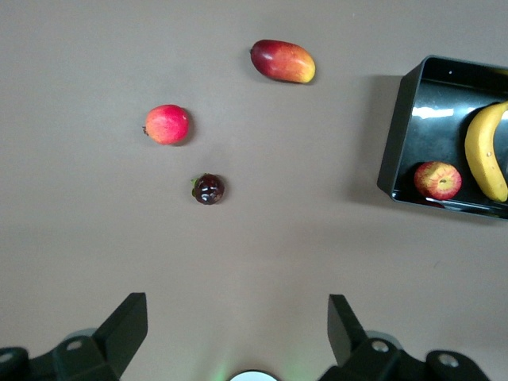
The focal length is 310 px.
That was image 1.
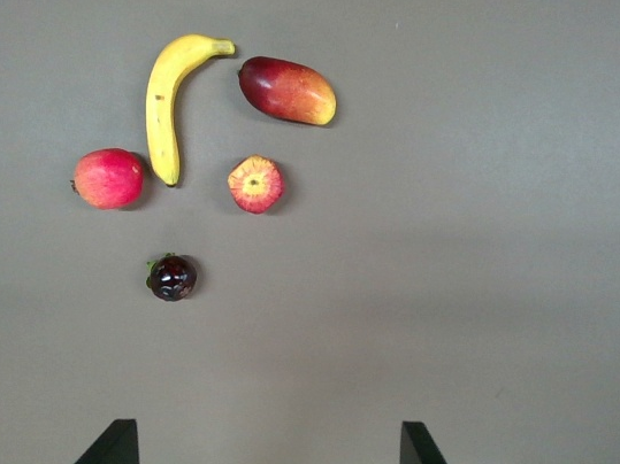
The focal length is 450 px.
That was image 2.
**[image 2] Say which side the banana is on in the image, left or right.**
left

